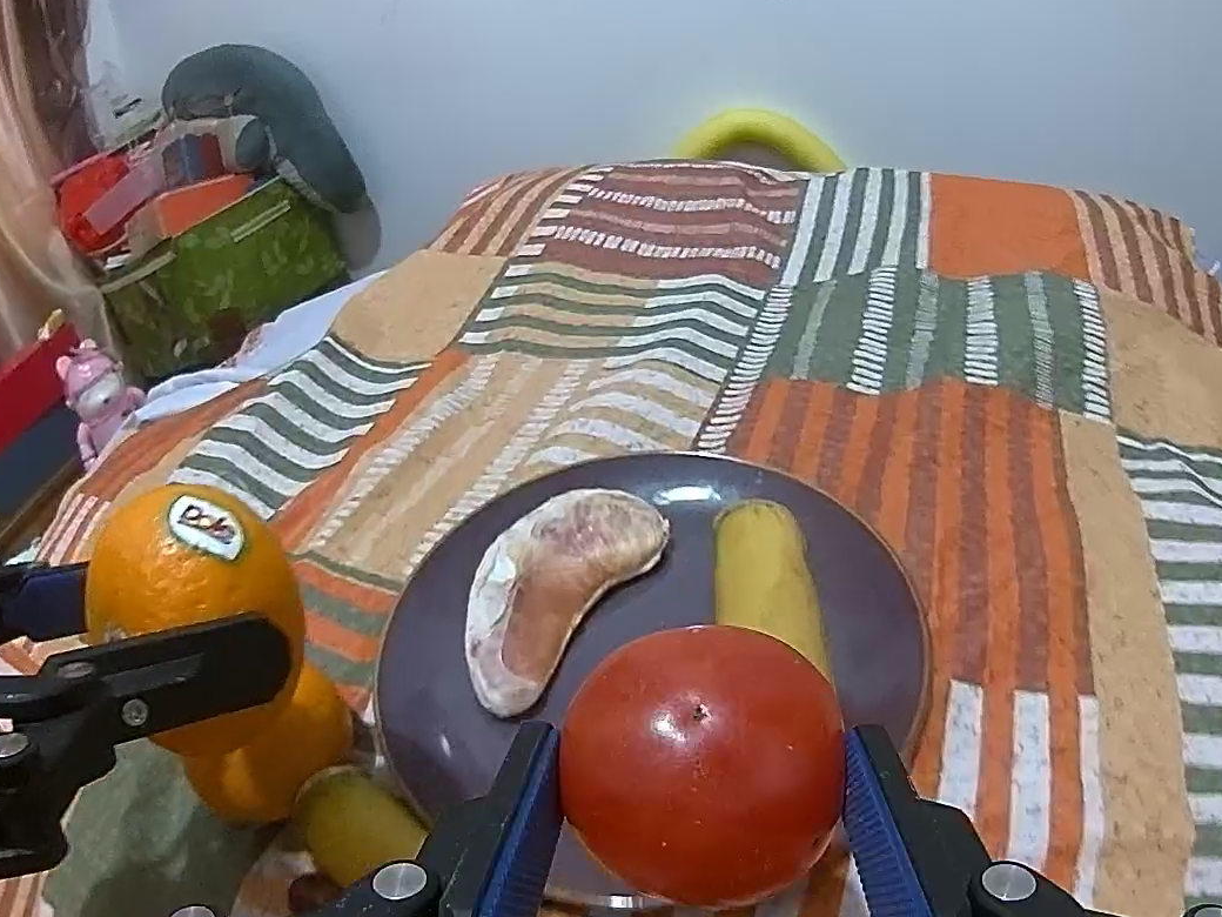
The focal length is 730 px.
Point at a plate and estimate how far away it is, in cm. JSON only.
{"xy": [881, 589], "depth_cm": 26.0}
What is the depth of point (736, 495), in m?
0.304
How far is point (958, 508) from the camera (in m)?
0.300
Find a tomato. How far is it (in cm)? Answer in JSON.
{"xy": [703, 765], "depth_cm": 10.1}
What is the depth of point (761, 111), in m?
1.113
